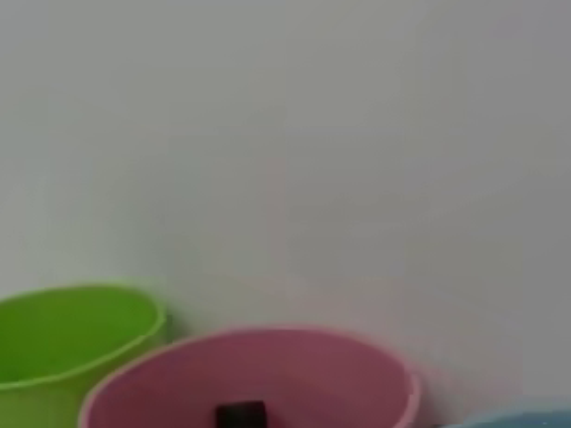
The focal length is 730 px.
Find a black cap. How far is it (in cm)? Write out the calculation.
Pixel: (247, 421)
Edge pixels: (215, 422), (267, 422)
Size in the image = 267 - 215 = 52 px
Real size ~ 3.1 cm
Distance = focal length * real size / size in the image = 730 * 3.1 / 52 = 43.5 cm
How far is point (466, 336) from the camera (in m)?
0.371
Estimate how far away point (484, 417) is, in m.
0.313
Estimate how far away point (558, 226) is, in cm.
32.2
